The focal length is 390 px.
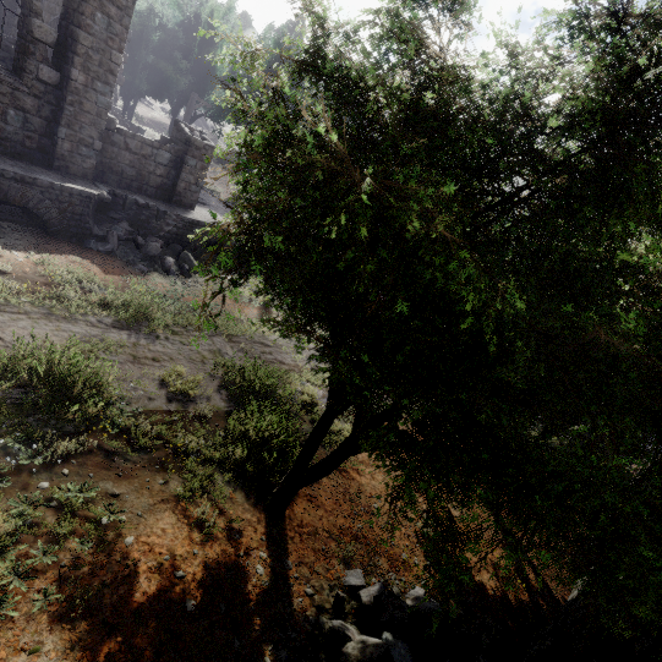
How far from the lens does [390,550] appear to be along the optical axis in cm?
704

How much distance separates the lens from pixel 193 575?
4739 millimetres

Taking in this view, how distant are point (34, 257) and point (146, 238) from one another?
4.74m

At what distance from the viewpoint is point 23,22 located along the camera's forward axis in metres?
10.4

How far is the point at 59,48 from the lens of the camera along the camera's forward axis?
37.9 ft

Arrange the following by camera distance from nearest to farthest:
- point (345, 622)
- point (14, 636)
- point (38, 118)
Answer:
point (14, 636), point (345, 622), point (38, 118)

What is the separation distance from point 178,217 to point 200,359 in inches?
312

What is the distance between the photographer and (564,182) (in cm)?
333

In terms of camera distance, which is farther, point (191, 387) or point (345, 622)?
point (191, 387)

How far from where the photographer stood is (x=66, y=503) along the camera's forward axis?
15.4 ft

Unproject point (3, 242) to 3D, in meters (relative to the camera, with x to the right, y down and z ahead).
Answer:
(-8.54, -2.26, 9.76)

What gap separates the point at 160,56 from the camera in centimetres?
2804

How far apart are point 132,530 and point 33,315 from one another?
210 inches

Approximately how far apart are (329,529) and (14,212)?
1315 cm

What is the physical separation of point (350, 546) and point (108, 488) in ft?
13.0

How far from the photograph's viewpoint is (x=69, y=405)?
230 inches

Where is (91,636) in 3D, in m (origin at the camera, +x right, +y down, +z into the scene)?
(-2.40, 3.05, 3.62)

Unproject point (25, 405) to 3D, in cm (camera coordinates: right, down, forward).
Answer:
(-455, 112, 549)

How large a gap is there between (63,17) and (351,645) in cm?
1674

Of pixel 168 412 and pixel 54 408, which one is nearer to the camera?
pixel 54 408

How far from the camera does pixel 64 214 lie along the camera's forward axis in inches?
454

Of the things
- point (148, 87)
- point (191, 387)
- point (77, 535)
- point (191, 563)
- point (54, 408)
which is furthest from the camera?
point (148, 87)
